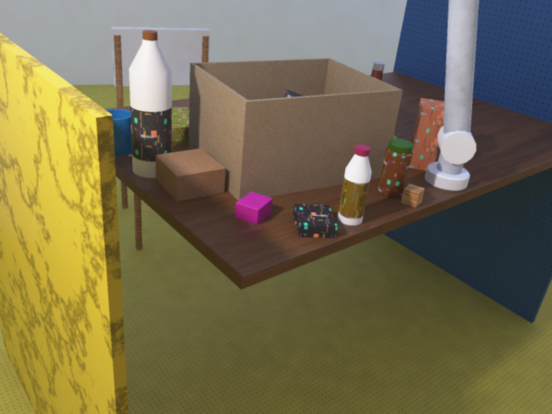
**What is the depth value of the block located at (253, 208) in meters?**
about 1.050 m

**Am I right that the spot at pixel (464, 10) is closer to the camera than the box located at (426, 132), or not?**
yes

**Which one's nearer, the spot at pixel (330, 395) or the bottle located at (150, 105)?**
the bottle located at (150, 105)

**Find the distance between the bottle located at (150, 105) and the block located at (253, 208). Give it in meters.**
about 0.316 m

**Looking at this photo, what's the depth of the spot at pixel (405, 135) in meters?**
about 1.614 m

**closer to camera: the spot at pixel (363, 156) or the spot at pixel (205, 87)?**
the spot at pixel (363, 156)

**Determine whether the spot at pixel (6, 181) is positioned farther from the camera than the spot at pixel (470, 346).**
no

